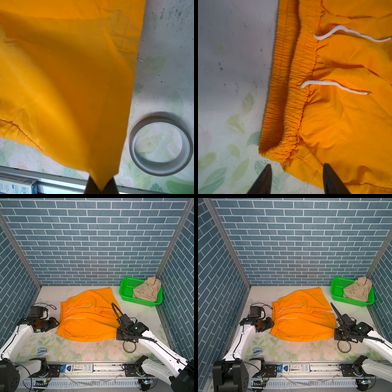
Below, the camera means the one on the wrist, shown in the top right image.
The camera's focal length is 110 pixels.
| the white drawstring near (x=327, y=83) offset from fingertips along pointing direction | 12 cm |
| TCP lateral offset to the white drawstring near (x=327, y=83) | 5 cm to the right |
